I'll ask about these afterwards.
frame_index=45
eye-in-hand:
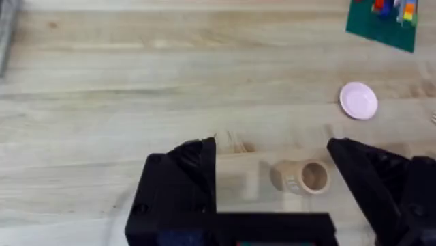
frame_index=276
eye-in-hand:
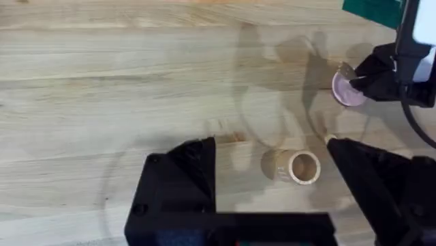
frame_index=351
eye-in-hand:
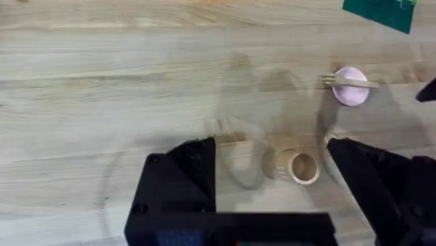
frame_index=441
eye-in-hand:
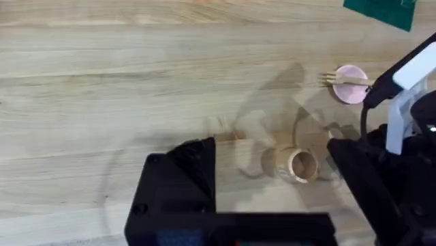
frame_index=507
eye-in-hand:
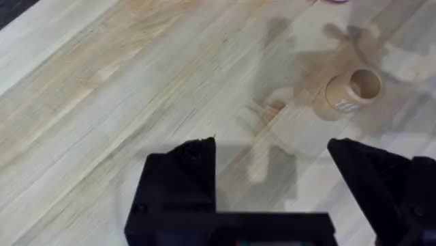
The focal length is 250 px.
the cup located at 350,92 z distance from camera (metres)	0.345
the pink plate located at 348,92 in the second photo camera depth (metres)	0.500
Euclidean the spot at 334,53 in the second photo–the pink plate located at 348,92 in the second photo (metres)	0.087
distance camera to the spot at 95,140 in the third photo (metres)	0.427
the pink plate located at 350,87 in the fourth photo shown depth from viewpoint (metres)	0.499
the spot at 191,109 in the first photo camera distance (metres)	0.474
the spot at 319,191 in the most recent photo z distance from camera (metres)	0.377
